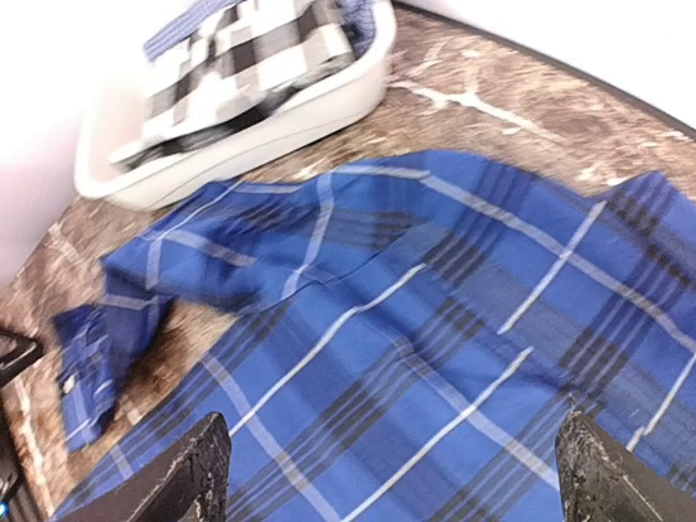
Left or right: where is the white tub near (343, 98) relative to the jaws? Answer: Left.
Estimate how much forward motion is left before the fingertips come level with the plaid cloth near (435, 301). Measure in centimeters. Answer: 18.6 centimeters.
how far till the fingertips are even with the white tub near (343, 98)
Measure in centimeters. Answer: 30.7 centimeters.
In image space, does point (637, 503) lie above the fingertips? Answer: No.
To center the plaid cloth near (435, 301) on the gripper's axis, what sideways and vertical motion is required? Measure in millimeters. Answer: 30 millimeters right and 95 millimeters down.
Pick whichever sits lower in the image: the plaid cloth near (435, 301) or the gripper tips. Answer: The gripper tips.
